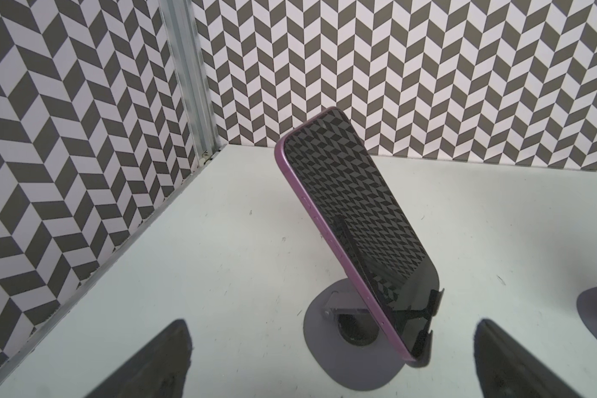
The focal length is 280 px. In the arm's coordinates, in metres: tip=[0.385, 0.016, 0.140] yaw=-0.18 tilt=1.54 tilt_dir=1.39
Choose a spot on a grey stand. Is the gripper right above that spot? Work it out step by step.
Grey stand: at (333, 338)
Spot straight below the gripper: below the image
Gap right in the image ≈ 0.010 m
Gap up in the image ≈ 0.079 m
Image right, in the arm's axes = (cos(yaw), sin(yaw)) = (cos(-0.18), sin(-0.18)) = (0.984, -0.179)
Image up, in the arm's axes = (-sin(yaw), cos(yaw)) = (0.179, 0.984)
Move = gap right × image right + gap up × image up = 0.010 × (0.984, -0.179) + 0.079 × (0.179, 0.984) = (0.024, 0.076) m
Target = tip + move = (0.385, 0.016) + (0.024, 0.076) = (0.409, 0.092) m
Length of the move = √(0.024² + 0.076²) = 0.080 m
Lined up (within 0.02 m)? 0.080 ≥ 0.02, so no
